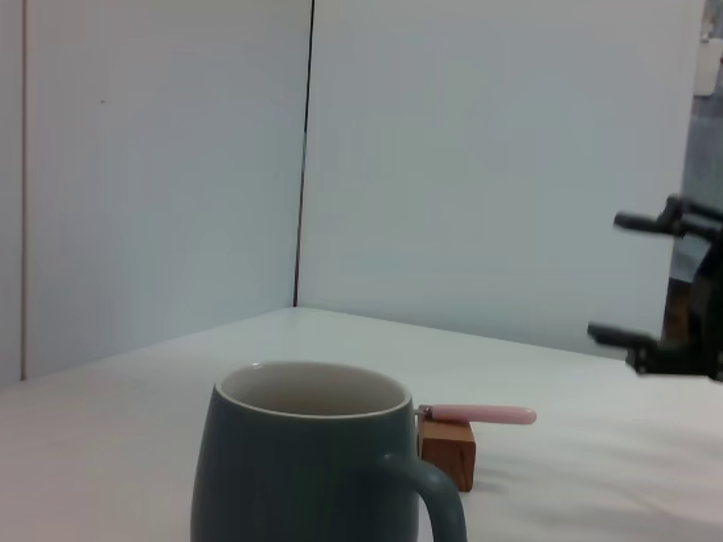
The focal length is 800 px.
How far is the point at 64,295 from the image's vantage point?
23.70 inches

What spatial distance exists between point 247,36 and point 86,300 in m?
0.309

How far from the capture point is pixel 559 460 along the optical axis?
19.91 inches

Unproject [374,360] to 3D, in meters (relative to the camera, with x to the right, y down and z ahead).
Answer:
(0.012, 0.080, 0.718)

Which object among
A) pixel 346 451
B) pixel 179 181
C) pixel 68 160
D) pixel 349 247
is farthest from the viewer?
pixel 349 247

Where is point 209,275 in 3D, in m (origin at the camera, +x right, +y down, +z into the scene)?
(-0.147, 0.004, 0.775)

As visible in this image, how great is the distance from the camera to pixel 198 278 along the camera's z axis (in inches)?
29.91

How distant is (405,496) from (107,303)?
418 millimetres

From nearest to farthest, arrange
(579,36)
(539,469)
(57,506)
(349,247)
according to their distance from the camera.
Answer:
1. (57,506)
2. (539,469)
3. (579,36)
4. (349,247)

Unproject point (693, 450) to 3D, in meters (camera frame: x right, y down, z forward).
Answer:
(0.220, 0.119, 0.547)

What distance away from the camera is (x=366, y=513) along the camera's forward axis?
0.286 meters

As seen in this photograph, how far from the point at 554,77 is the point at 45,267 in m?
0.519

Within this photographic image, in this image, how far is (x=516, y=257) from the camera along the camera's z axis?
853 millimetres

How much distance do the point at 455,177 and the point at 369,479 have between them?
2.005 feet

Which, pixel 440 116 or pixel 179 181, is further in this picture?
pixel 440 116

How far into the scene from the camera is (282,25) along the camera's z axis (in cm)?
83.0

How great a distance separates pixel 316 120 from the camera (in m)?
0.906

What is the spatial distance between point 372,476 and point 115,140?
1.416 feet

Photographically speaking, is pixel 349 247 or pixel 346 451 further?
pixel 349 247

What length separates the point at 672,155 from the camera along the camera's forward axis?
0.792 m

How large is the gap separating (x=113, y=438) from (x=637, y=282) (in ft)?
1.792

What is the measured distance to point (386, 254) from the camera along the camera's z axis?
900 millimetres

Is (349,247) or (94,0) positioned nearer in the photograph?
(94,0)
